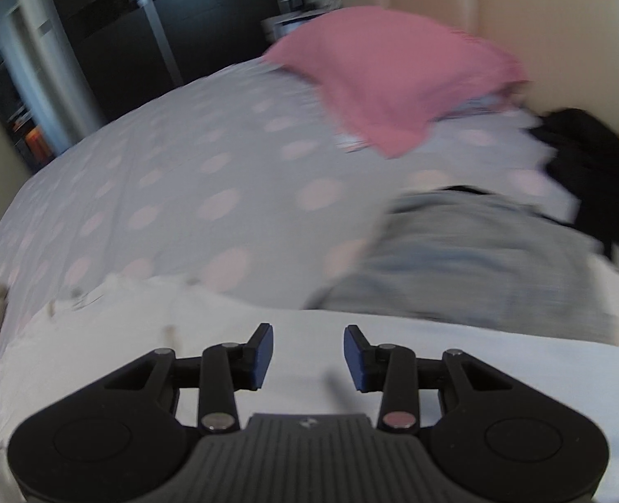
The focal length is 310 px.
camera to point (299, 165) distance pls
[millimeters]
Around 539 mm.
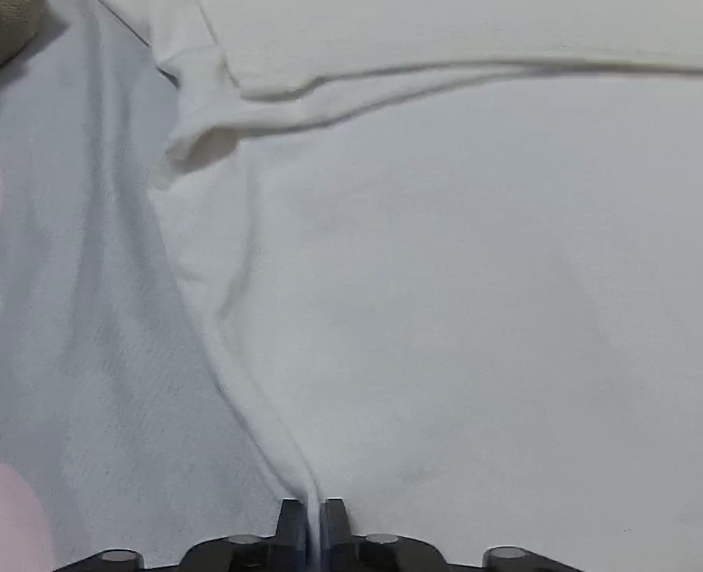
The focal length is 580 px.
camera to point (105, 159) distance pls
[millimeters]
Around 229 mm.
